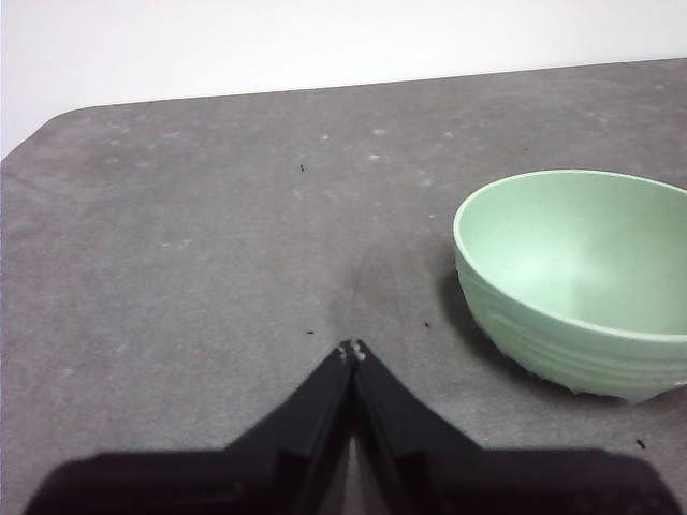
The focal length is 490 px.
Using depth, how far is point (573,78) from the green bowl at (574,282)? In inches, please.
Best guess: 20.9 in.
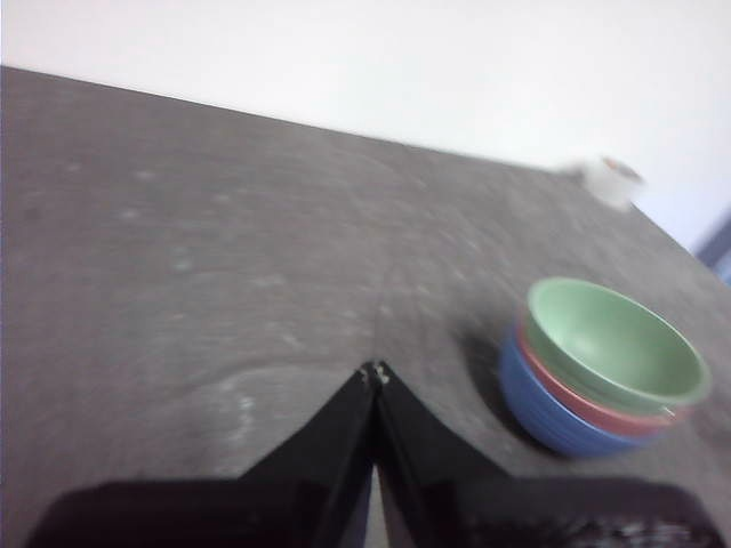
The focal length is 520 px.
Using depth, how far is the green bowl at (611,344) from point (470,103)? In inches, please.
Best guess: 21.5 in.
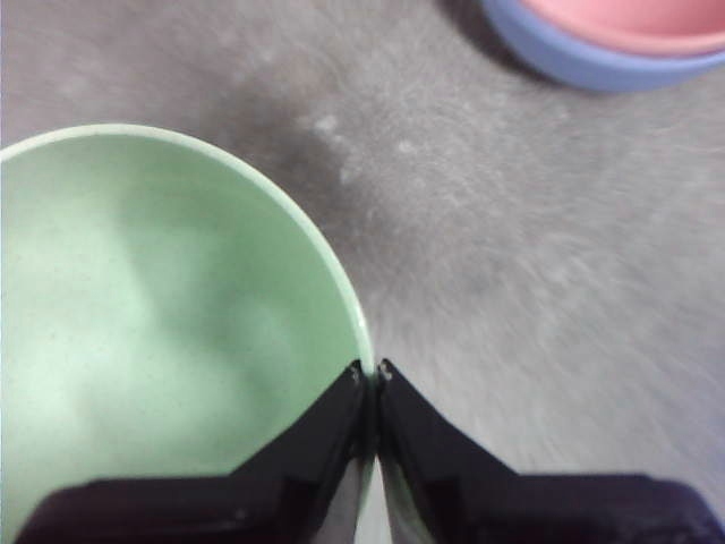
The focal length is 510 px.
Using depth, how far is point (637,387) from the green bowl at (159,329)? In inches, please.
Best guess: 8.5 in.
